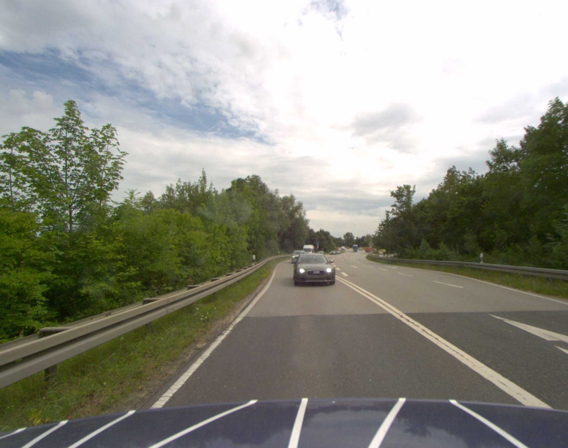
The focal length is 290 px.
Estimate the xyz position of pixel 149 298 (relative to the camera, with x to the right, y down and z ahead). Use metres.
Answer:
(-3.64, 2.07, 8.01)

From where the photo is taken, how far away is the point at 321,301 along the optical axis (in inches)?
356

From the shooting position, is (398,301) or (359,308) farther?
(398,301)

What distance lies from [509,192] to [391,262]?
16686 mm

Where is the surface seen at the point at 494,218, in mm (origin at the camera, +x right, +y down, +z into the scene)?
(21954, -529, 28546)

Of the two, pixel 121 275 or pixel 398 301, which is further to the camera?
pixel 398 301

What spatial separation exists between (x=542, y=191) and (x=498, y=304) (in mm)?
15065

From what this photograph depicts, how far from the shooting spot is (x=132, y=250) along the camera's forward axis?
276 inches

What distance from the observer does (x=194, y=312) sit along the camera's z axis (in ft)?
23.4

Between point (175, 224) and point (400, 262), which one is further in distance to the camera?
point (400, 262)

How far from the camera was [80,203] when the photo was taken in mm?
6985

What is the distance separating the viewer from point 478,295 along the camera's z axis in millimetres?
9163

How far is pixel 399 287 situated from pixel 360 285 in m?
1.86

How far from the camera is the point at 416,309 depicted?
733 centimetres

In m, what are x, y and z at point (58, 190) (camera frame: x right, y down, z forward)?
(-4.84, -0.68, 6.73)

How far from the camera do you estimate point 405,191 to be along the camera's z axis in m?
39.9

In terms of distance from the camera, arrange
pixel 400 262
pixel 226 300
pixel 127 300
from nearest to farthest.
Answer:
pixel 127 300 → pixel 226 300 → pixel 400 262

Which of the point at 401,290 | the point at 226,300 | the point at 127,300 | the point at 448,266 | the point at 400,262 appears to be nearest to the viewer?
the point at 127,300

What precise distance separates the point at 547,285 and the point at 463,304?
527 centimetres

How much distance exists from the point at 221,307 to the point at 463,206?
31.8m

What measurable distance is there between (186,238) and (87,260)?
507 cm

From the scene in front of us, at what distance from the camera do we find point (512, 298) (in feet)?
28.0

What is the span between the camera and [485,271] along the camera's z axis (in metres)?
15.6
